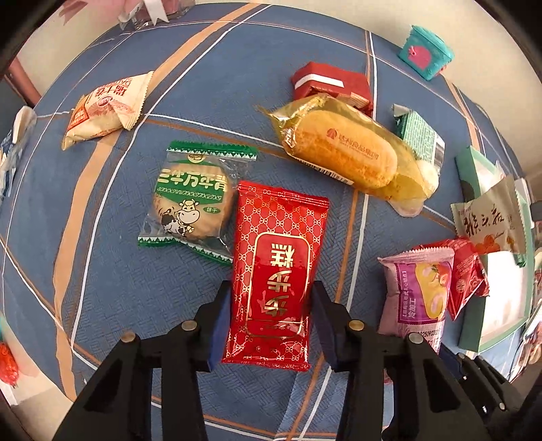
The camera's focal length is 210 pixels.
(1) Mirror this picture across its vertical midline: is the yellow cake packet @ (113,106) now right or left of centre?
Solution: right
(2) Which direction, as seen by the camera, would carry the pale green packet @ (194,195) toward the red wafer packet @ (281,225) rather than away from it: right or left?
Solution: right
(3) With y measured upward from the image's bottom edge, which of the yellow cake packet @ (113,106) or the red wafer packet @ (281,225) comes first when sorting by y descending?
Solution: the yellow cake packet
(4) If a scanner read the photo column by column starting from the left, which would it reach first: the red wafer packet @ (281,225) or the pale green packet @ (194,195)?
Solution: the pale green packet
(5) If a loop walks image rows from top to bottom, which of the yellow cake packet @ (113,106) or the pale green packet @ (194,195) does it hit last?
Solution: the pale green packet
